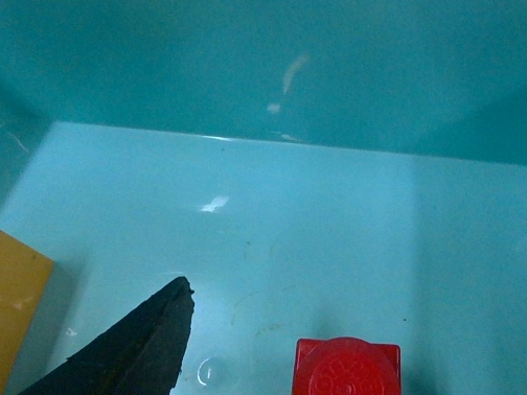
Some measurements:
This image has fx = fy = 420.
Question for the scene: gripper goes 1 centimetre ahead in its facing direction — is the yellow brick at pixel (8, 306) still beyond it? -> yes
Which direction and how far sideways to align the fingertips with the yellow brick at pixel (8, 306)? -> Should be 0.126 metres to the left.
